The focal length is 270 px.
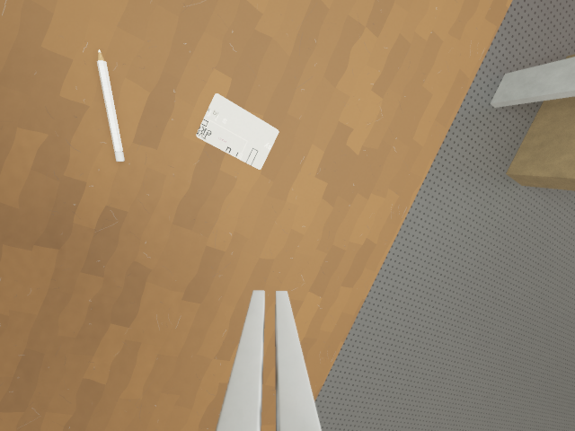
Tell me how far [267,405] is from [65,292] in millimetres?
329

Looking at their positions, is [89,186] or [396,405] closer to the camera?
[89,186]

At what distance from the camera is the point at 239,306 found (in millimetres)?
370

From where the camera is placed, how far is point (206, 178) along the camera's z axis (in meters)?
0.319

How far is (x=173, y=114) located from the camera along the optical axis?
0.957ft

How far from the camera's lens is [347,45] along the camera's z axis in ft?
1.139

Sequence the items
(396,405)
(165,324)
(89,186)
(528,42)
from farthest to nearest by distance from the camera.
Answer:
(396,405) > (528,42) > (165,324) > (89,186)

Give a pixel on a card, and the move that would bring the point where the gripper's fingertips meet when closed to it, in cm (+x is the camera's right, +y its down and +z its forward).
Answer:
[237, 132], offset (-5.3, -13.3, 21.3)

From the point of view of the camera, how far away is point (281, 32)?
1.035 ft

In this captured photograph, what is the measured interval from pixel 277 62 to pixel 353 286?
33.1 centimetres

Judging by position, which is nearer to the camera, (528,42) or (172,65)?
(172,65)

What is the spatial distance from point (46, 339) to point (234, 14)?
0.418 meters

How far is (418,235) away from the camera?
1649 mm

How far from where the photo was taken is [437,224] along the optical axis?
1684 millimetres

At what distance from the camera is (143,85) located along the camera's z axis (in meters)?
0.276

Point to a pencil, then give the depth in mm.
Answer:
[110,108], 263 mm

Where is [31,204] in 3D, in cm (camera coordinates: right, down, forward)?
(-26.2, -1.1, 26.1)

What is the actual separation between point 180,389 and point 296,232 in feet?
0.876

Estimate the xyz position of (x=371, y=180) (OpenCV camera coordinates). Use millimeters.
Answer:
(118, -51, 403)
